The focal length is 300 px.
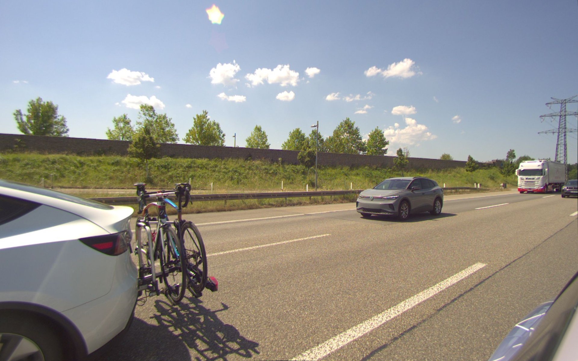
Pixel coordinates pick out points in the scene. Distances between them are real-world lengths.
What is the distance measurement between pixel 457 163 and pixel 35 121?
240ft

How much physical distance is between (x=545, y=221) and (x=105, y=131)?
60.9 metres

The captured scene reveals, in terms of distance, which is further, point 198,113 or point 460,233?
point 198,113

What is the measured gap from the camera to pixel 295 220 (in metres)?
10.5

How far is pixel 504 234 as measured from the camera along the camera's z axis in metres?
8.15

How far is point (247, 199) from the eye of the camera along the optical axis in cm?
1817

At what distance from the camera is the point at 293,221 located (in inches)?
409

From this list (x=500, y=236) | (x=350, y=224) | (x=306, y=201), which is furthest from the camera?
(x=306, y=201)

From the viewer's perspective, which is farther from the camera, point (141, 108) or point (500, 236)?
point (141, 108)

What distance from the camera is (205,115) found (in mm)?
38970

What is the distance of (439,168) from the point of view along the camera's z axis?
2400 inches

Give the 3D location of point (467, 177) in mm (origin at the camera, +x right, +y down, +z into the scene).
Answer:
(37768, -26, 61783)

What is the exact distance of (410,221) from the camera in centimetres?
1056

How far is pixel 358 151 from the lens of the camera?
197ft

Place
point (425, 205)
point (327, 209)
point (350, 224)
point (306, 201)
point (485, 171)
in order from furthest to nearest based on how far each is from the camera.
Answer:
point (485, 171)
point (306, 201)
point (327, 209)
point (425, 205)
point (350, 224)

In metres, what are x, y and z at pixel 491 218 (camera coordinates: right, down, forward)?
(7.75, 1.50, 11.22)

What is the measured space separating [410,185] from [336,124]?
48.3 m

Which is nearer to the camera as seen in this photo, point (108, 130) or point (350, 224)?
point (350, 224)

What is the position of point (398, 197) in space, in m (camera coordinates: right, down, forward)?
(4.15, 0.72, 10.98)

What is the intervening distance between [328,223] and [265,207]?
5890 millimetres

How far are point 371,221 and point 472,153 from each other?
62985 mm

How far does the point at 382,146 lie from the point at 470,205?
4868 cm

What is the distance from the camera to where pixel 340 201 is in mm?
19399
